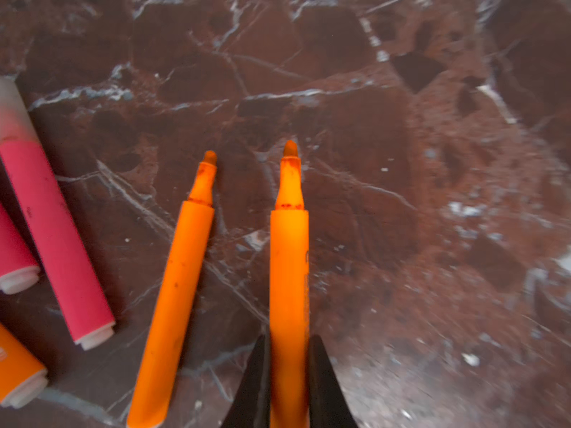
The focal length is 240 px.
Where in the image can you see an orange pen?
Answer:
<289, 256>
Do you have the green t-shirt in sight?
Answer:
No
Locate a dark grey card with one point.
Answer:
Not in this picture
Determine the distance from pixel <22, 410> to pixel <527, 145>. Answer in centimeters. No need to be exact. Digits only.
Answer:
29
